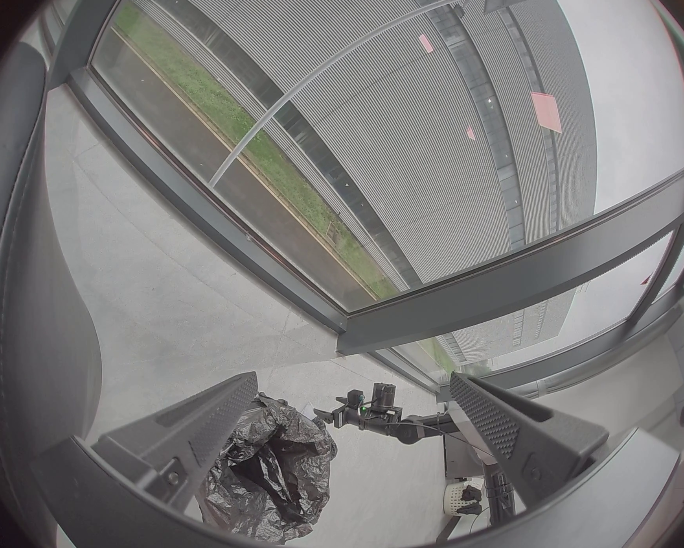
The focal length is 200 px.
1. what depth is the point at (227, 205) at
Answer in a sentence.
Seen from the camera, the point at (227, 205) lies at a depth of 0.552 meters.
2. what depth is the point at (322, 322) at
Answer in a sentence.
Seen from the camera, the point at (322, 322) lies at a depth of 0.793 meters.
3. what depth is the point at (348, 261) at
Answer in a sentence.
Seen from the camera, the point at (348, 261) lies at a depth of 0.687 meters.
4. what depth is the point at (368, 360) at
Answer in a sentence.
Seen from the camera, the point at (368, 360) lies at a depth of 0.961 meters.
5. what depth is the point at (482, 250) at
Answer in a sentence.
Seen from the camera, the point at (482, 250) lies at a depth of 0.576 meters.
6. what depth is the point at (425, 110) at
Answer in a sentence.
Seen from the camera, the point at (425, 110) lies at a depth of 0.343 meters.
